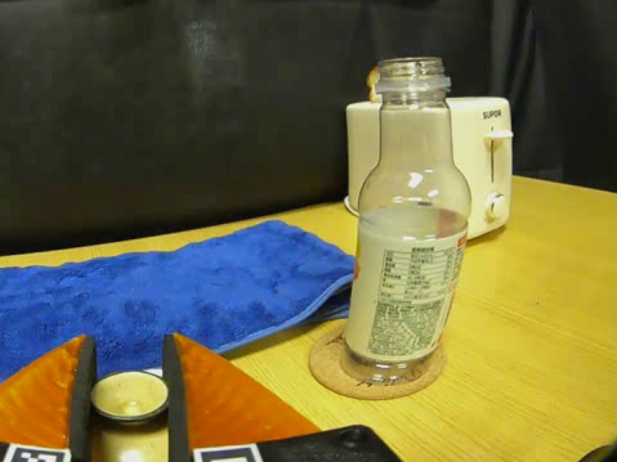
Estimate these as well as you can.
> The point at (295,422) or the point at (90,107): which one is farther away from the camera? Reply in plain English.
My answer is the point at (90,107).
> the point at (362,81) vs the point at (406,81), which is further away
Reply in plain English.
The point at (362,81) is further away.
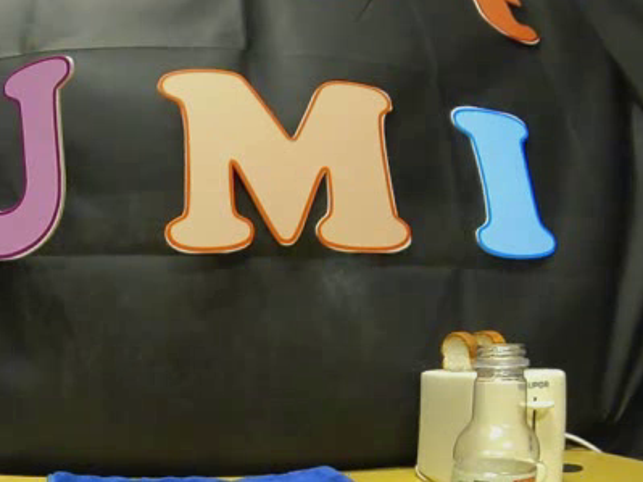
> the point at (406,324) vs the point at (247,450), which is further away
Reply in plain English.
The point at (406,324) is further away.
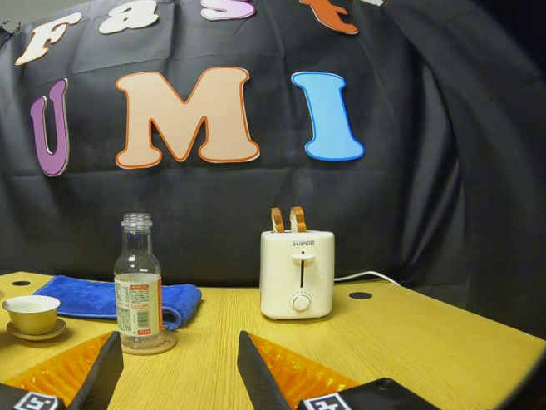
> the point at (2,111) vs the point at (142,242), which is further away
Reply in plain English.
The point at (2,111) is further away.
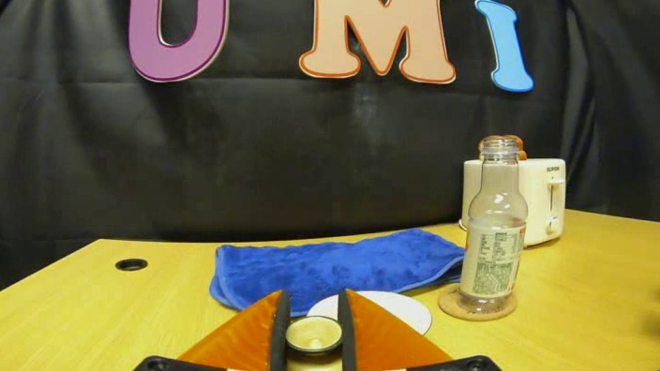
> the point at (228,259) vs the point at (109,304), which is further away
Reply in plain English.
The point at (228,259) is further away.
